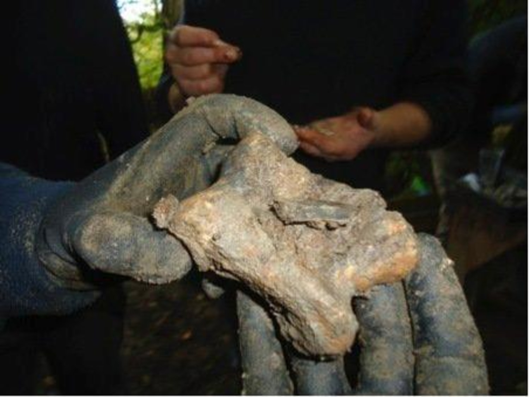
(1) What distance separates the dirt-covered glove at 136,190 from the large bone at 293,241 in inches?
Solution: 3.0
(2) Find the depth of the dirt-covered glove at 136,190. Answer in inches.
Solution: 12.5
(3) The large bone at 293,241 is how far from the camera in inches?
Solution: 11.5
